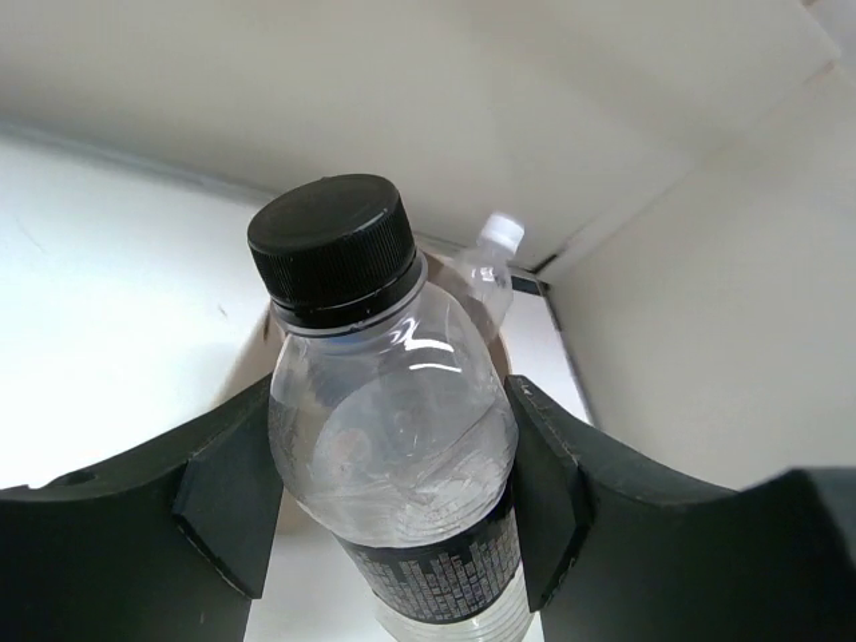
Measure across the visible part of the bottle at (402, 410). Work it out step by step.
Physical size ≈ 5.5 cm
Opposite edges: (269, 425), (506, 400)
Size in the image = √((506 - 269)² + (425 - 400)²) = 238 px
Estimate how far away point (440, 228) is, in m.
0.875
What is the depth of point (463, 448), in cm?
11.1
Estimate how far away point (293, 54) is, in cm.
56.2
